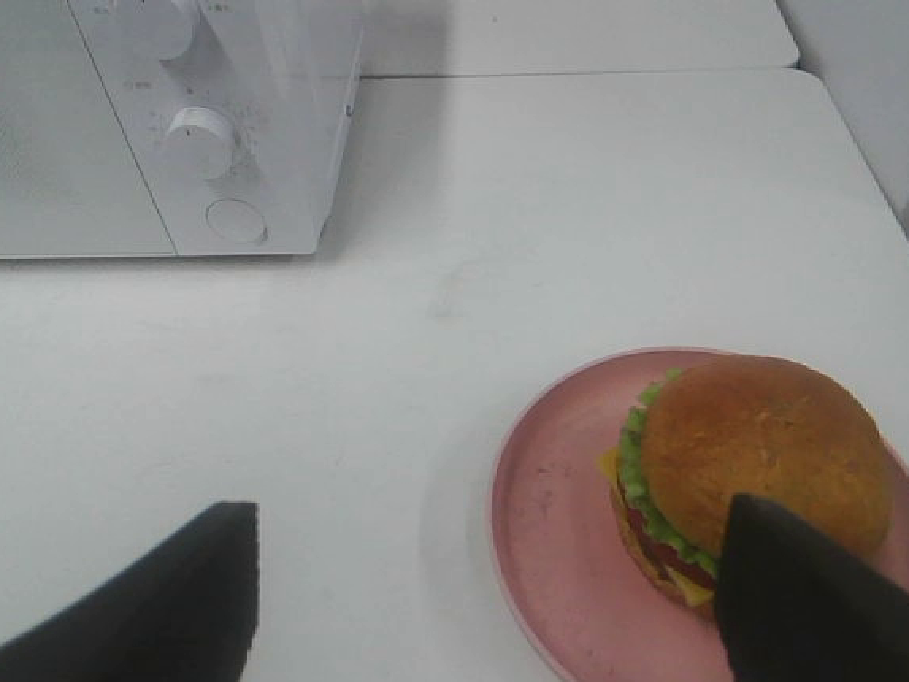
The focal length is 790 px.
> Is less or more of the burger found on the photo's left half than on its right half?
less
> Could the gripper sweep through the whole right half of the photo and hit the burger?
yes
